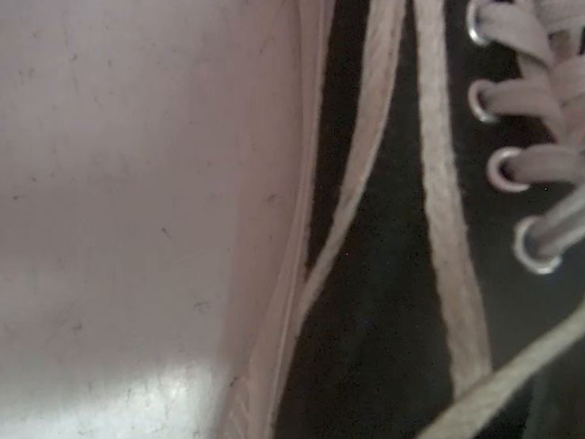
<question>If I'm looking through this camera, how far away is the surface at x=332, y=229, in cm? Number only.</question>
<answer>9.9</answer>
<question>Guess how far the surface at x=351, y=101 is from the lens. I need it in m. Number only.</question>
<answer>0.099</answer>
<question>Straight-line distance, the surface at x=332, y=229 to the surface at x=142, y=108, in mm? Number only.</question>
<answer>56</answer>
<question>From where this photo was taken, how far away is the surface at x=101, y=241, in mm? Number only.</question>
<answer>128</answer>
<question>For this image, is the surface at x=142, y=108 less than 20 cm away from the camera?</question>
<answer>yes</answer>
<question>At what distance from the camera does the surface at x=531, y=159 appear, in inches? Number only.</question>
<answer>3.5</answer>
